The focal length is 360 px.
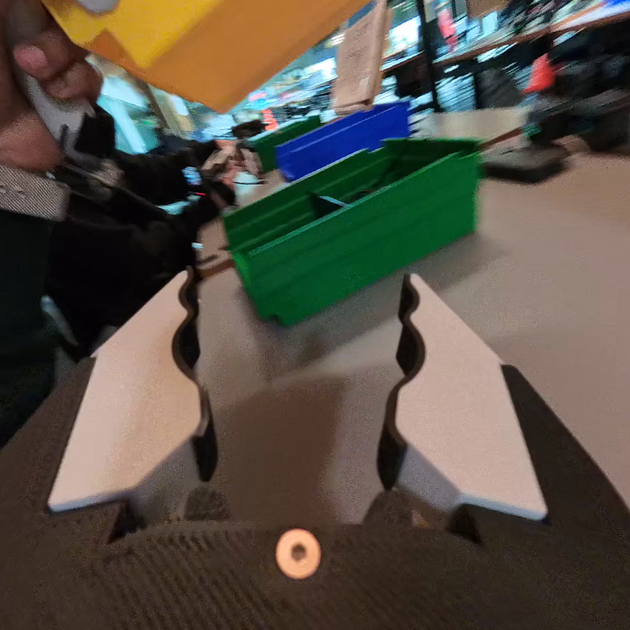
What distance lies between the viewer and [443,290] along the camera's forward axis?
371 millimetres

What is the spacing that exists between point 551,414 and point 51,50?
25.9cm

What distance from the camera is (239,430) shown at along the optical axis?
31.1 centimetres

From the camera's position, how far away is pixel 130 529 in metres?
0.061

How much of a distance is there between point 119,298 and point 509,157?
0.856 meters

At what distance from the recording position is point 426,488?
7.0 centimetres

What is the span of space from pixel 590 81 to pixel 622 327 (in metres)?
0.459

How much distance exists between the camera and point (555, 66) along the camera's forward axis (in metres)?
2.109

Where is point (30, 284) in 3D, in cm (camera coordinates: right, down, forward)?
(-19.8, -2.2, 24.4)

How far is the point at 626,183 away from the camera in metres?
0.412

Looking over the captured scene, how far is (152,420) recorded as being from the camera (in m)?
0.072

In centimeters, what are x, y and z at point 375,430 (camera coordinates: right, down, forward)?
(4.3, 8.2, 26.6)

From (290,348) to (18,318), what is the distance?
22.8 cm

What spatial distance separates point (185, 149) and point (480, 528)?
1102mm

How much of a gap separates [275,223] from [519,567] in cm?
53.3

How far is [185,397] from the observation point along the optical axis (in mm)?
78

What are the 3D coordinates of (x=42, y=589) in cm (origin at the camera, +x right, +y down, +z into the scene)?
(-3.7, 3.7, 4.9)

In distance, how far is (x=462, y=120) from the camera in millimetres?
893
